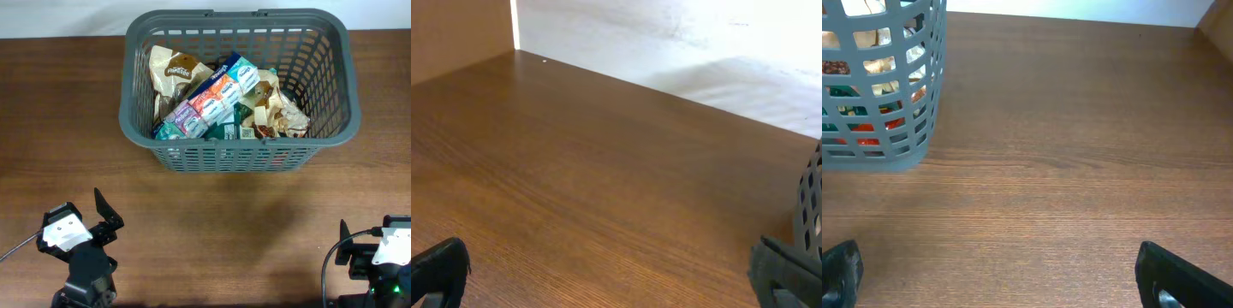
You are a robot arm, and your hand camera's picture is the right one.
Query: how far is the container located at column 832, row 112 away from the gripper tips
Result: Distance is 8.8 inches.
